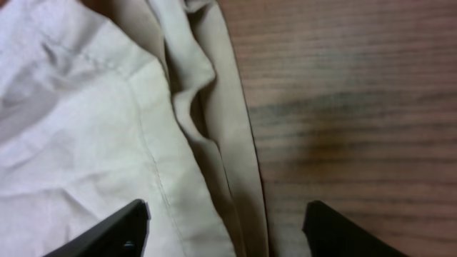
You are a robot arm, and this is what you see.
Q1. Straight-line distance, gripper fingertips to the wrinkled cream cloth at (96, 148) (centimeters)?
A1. 12.5 centimetres

